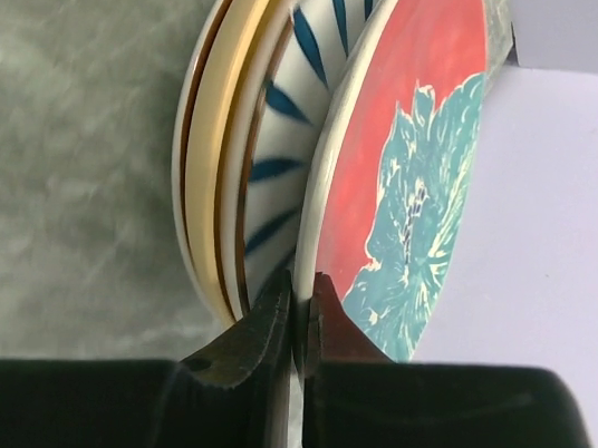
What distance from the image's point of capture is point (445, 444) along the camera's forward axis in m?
0.030

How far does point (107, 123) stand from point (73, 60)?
0.023 metres

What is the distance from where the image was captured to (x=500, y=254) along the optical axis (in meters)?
0.414

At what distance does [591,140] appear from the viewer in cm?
41.3

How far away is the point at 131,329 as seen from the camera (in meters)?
0.193

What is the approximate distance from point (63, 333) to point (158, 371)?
0.523ft

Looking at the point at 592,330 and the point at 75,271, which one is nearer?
the point at 75,271

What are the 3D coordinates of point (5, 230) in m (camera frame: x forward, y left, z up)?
(0.144, 0.094, -0.002)

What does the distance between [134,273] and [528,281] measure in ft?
1.144

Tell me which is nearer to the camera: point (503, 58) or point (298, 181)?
point (298, 181)

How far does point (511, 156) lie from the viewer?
0.446 metres

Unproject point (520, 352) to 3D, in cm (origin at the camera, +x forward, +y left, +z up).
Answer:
(37.3, -19.4, -11.3)

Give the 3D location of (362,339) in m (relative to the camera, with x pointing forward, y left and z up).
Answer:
(0.087, -0.013, -0.023)

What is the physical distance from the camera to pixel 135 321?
0.634 feet

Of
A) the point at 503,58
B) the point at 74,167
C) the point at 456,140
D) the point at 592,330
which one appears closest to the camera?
the point at 74,167

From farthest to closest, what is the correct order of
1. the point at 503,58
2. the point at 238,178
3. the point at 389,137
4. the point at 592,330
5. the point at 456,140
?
the point at 503,58, the point at 592,330, the point at 456,140, the point at 389,137, the point at 238,178

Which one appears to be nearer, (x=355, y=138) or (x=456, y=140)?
(x=355, y=138)

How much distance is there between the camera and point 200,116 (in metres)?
0.125

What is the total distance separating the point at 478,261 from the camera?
42.1 cm

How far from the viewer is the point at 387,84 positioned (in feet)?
0.583

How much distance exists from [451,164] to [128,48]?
6.97 inches

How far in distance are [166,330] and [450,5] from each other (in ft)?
0.635

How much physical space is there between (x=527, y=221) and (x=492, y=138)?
10.4cm
